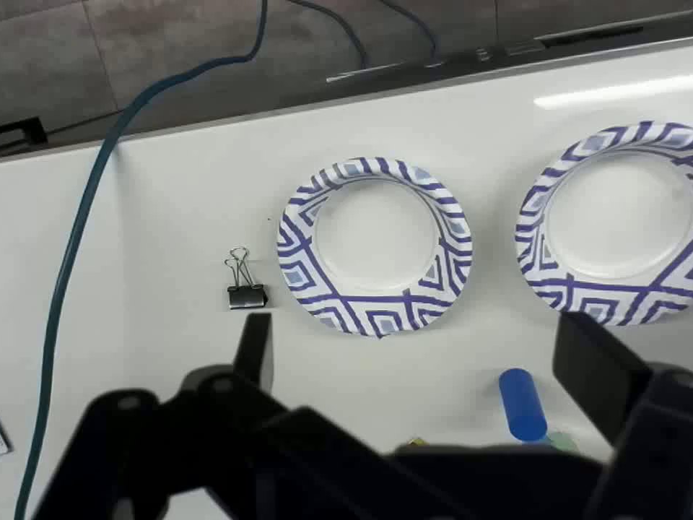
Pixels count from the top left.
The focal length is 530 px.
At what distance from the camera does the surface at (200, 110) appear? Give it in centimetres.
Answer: ~126.8 centimetres
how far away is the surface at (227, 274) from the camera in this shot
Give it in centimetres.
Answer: ~48.2 centimetres
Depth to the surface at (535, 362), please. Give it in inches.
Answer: ~19.2 inches
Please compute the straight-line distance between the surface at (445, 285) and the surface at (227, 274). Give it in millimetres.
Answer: ~198 millimetres
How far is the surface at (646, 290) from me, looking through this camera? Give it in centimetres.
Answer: ~41.4 centimetres
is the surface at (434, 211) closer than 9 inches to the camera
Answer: no
